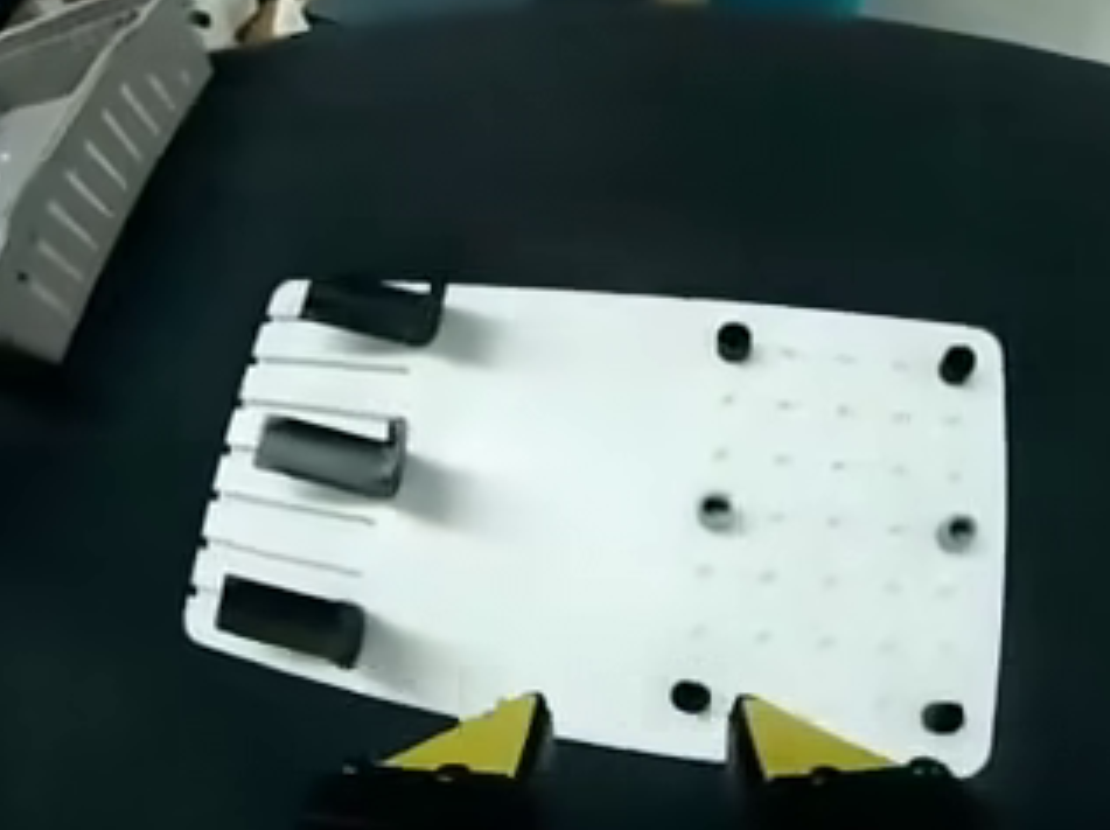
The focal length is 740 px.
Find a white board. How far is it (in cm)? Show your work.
Pixel: (544, 558)
Edges: (585, 741), (619, 297)
Apparent size = √((619 − 585)² + (741 − 297)²) = 445 px
True size ≈ 15.8 cm
Distance = focal length × true size / apparent size = 740 × 15.8 / 445 = 26.3 cm
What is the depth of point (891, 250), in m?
0.28
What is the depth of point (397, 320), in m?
0.26
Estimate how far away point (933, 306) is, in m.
0.27
